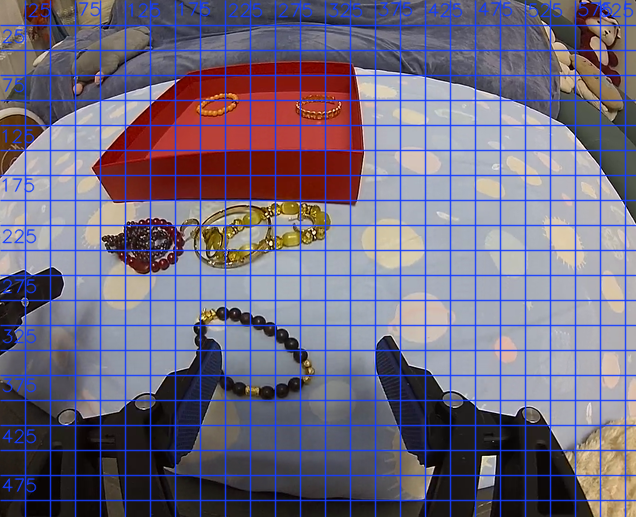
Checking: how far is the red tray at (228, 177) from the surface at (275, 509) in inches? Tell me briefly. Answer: Best guess: 8.9 inches.
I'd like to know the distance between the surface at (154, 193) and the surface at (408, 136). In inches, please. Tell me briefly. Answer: Somewhere around 10.7 inches.
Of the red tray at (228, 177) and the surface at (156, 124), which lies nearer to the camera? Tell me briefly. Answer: Going with the red tray at (228, 177).
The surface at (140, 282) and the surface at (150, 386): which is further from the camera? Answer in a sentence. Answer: The surface at (140, 282) is deeper.
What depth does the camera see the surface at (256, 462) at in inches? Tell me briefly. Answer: Looks like 4.8 inches.
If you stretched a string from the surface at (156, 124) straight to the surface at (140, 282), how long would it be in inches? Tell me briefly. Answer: Around 8.7 inches, point to point.
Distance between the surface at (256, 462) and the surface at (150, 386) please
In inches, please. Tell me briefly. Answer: 3.1 inches
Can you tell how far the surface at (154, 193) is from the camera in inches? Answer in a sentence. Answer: The surface at (154, 193) sits about 8.9 inches away.
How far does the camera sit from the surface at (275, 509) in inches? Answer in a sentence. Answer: I'd estimate 4.2 inches.
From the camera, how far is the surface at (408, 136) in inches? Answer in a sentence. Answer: It's 11.7 inches away.
